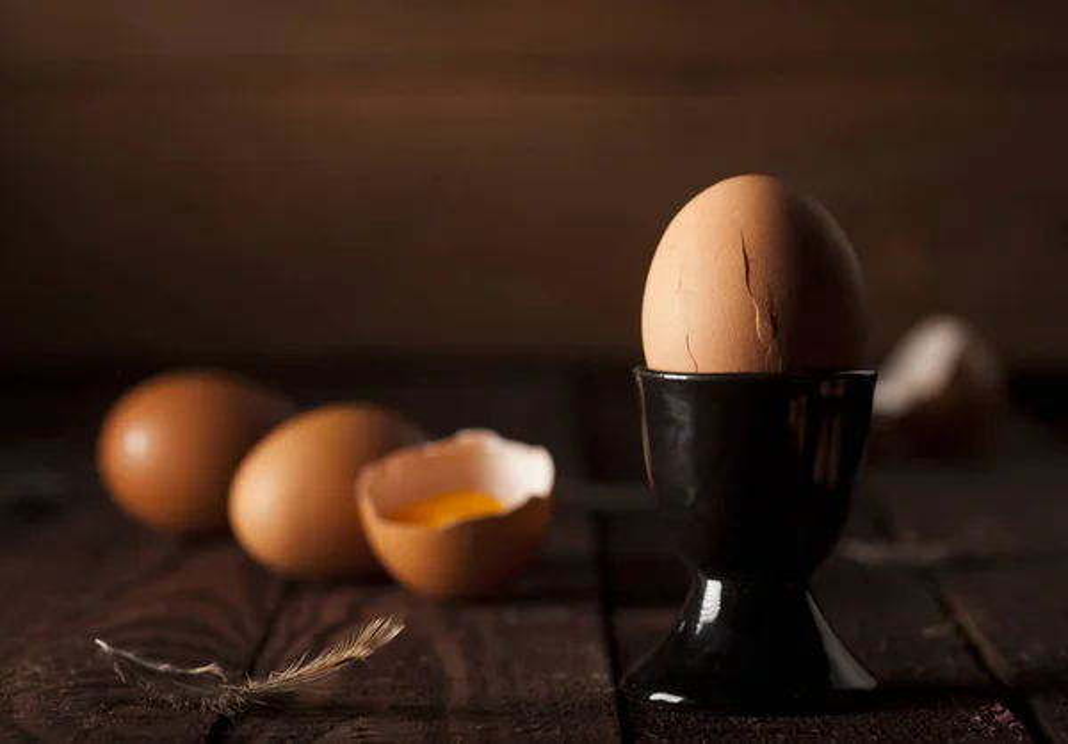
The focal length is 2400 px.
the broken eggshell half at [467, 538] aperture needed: 1.7 in
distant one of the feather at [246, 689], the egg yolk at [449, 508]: the egg yolk
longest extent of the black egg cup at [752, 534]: 2.5 in
